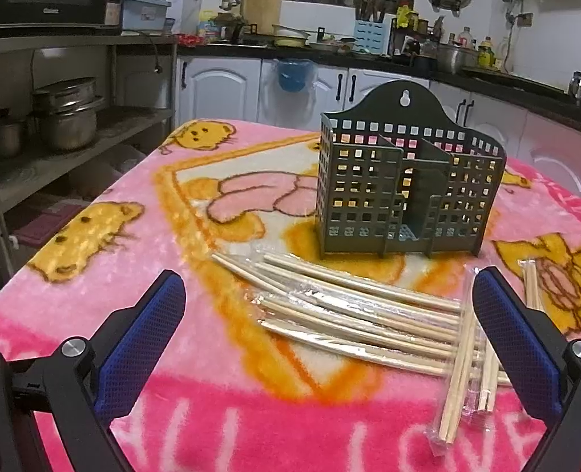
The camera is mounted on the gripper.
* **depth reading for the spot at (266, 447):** 6.3 inches
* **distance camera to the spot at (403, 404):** 7.4 inches
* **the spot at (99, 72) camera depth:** 55.0 inches
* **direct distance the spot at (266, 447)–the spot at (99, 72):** 69.9 inches
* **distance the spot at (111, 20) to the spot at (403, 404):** 49.6 inches
